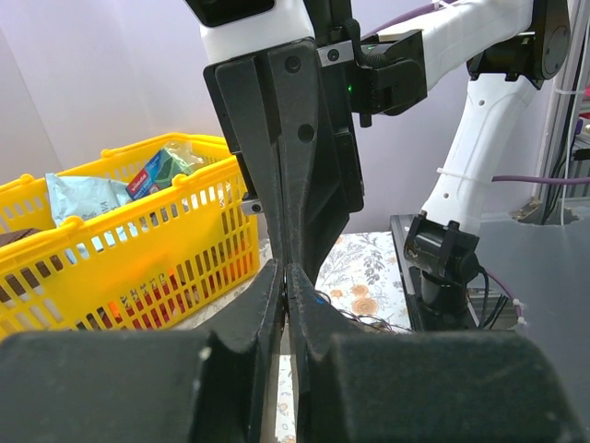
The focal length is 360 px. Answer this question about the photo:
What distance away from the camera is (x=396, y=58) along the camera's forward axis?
11.30 inches

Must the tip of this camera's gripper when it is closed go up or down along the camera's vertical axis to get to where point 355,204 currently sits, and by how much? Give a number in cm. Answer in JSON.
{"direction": "up", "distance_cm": 3.0}

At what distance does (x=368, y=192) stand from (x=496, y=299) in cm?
34.1

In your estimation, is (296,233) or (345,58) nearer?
(296,233)

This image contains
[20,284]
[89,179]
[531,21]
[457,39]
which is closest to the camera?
[457,39]

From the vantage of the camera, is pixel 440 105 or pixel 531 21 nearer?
pixel 531 21

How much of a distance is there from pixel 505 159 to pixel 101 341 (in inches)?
31.99

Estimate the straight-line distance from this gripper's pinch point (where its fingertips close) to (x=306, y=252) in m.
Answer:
0.021

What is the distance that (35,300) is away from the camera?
426 mm

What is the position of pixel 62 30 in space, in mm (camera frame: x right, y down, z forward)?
(-442, -380, 700)

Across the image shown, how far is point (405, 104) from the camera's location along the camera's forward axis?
0.296m

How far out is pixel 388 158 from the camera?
748 millimetres

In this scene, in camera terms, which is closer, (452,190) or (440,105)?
(452,190)

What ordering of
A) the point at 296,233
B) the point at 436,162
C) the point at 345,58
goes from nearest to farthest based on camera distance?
the point at 296,233
the point at 345,58
the point at 436,162

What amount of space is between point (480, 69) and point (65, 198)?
0.679 metres

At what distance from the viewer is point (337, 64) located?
0.191 meters

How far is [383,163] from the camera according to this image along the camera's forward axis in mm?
755

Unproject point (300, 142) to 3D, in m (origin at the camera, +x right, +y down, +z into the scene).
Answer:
(0.006, -0.039, 0.173)

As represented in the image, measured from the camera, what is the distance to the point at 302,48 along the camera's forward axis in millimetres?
168

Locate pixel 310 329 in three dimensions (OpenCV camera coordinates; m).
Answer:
(0.005, 0.023, 0.080)

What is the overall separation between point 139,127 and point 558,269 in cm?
83.2

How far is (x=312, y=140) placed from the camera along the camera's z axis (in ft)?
0.566

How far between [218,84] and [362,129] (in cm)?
57.8

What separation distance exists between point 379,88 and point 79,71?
0.708m

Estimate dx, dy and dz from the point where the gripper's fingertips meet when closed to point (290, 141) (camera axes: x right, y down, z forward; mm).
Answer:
(3, -58, 24)

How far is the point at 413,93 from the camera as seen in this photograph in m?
0.294

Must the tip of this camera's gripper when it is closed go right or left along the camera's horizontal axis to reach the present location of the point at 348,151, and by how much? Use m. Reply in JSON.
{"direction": "right", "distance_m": 0.036}
